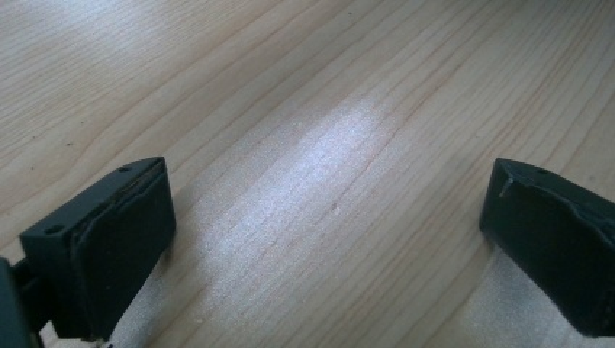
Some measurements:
Input: Depth to the surface at (28, 129), please. Round it. Write numbers in words.
Output: Eleven centimetres
Input: Next, the distance between the surface at (412, 218) and the surface at (102, 52). Round it. Write numbers in words.
Output: Thirteen centimetres
Input: I'd like the distance from the camera to the surface at (406, 97). Round it. Write numbers in words.
Output: Eleven centimetres
Input: How far off is the surface at (327, 311) from whoever took this picture? Round it. Write numbers in words.
Output: Nine centimetres
Input: From where the camera sits, does the surface at (412, 218) lie nearer than the surface at (566, 215)? (yes/no)
Output: No
Input: Is the surface at (276, 179) less than 23 centimetres away from where the picture was taken? (yes/no)
Output: Yes
Input: how far away is the surface at (102, 52) from the camera in this shot
Round it. Write numbers in words.
Output: Twelve centimetres
Input: Any idea how far the surface at (566, 215) is from the surface at (406, 97)? Round it. Write numbers in words.
Output: Seven centimetres
